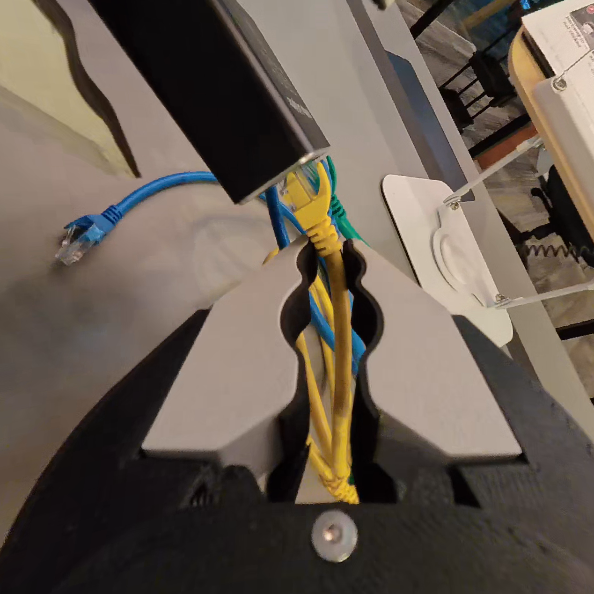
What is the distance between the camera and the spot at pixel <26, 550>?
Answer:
5.7 cm
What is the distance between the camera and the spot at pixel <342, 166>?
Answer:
37.1 cm
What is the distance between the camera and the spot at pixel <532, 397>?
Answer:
7.1 cm
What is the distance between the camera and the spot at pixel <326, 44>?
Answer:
43.3 cm
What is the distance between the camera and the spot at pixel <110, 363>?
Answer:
19.9 cm
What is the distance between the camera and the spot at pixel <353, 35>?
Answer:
48.6 cm
